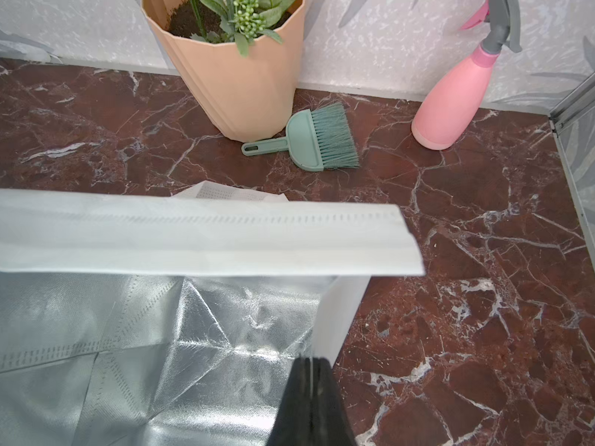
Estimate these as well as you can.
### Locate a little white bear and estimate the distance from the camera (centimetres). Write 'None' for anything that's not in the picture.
None

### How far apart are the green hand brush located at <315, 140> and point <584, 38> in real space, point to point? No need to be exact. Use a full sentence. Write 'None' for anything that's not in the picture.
Going straight from the green hand brush located at <315, 140> to point <584, 38> covers 47 cm.

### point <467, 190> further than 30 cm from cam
Yes.

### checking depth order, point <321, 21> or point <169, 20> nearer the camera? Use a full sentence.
Checking point <321, 21> against point <169, 20>, the one with less depth is point <169, 20>.

